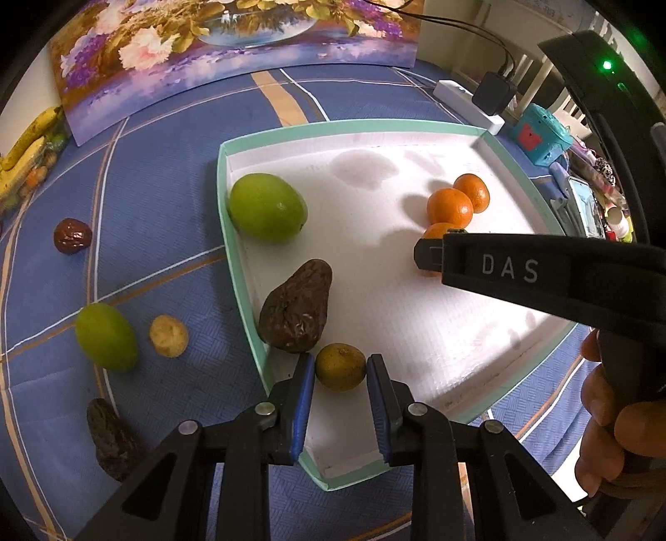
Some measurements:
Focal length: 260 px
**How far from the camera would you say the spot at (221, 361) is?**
I'd say 5.2in.

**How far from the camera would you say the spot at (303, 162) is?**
I'd say 7.3in.

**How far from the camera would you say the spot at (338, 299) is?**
I'd say 6.0in.

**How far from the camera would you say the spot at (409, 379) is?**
I'd say 5.6in.

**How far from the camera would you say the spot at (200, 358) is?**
I'd say 5.1in.

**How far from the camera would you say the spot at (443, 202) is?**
I'd say 6.3in.

